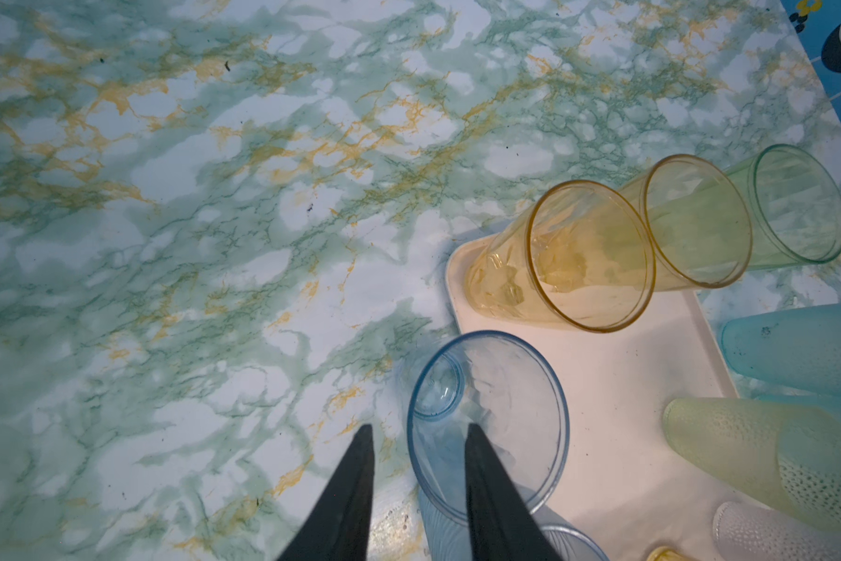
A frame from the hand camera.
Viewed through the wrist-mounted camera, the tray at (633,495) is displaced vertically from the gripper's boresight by 23.5 centimetres down.
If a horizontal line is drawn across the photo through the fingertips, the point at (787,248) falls above it.
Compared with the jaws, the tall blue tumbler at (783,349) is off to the right.
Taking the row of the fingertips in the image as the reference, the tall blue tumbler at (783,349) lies above it.
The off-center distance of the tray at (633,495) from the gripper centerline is 21.2 centimetres to the right.
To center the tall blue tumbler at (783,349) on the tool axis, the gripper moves 35.3 centimetres to the right and 11.6 centimetres down.
